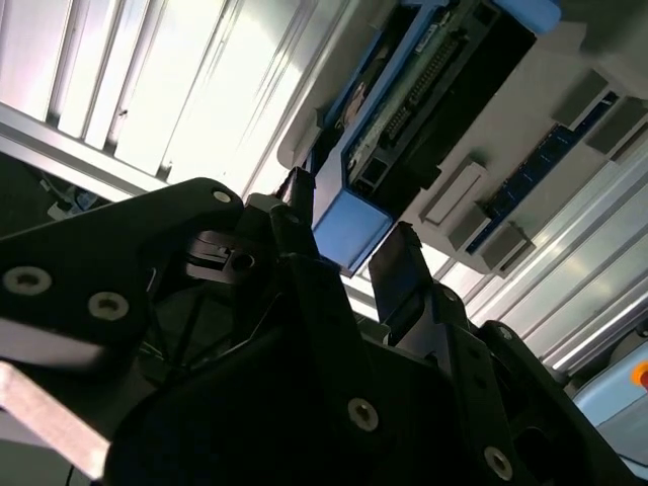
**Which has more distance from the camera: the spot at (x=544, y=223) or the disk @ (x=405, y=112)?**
the spot at (x=544, y=223)

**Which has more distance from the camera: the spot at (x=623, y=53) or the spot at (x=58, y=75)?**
the spot at (x=58, y=75)

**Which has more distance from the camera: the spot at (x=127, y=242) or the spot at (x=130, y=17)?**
the spot at (x=130, y=17)

